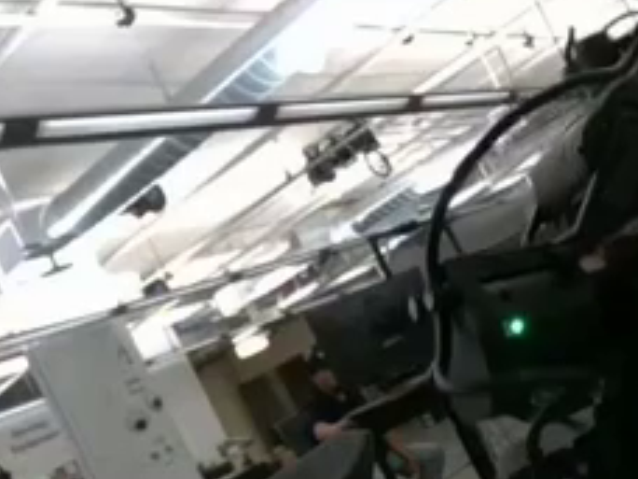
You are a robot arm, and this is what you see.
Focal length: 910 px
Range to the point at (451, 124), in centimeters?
Around 521.0cm.
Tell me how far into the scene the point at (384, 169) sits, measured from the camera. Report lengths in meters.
Around 5.200m.
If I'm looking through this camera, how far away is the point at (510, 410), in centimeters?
Around 39.2cm.
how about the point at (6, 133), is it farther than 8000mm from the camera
Nope.
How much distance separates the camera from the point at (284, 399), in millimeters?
Around 4920mm.
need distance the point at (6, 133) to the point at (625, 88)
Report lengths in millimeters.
Around 3312mm.
